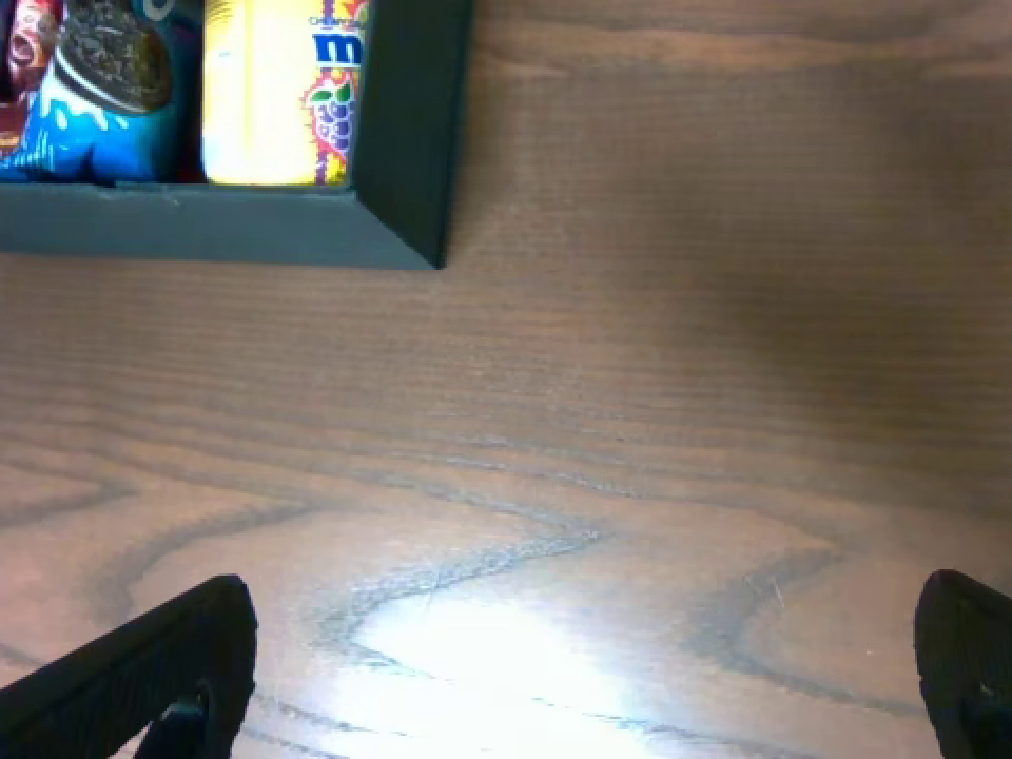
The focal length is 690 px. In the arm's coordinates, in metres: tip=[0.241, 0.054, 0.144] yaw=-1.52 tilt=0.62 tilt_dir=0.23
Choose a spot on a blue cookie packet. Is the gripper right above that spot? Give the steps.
Blue cookie packet: pixel (114, 98)
Spot straight below the gripper: (631, 548)
Gap right in the picture ≈ -0.159 m
Gap up in the picture ≈ 0.142 m
Picture right, in the arm's axes = (cos(yaw), sin(yaw)) = (cos(-1.52), sin(-1.52)) = (0.051, -0.999)
Picture up, in the arm's axes = (-sin(yaw), cos(yaw)) = (0.999, 0.051)
Move = gap right × picture right + gap up × picture up = -0.159 × (0.051, -0.999) + 0.142 × (0.999, 0.051) = (0.134, 0.166) m
New position = tip + move = (0.241, 0.054) + (0.134, 0.166) = (0.375, 0.220) m
Length of the move = √(0.134² + 0.166²) = 0.213 m
Lined up (within 0.02 m)? 0.213 ≥ 0.02, so no
